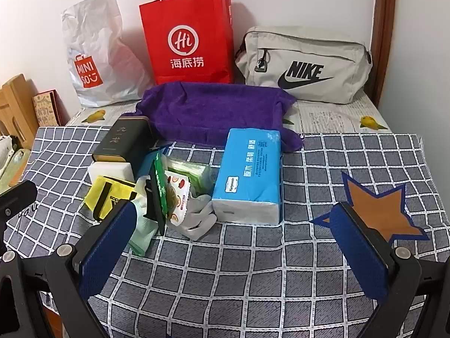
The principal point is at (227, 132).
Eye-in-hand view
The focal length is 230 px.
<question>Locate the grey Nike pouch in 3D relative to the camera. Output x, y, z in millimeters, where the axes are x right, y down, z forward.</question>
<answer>210, -179, 532</answer>
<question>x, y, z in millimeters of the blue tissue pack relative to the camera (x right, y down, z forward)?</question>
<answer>17, 77, 287</answer>
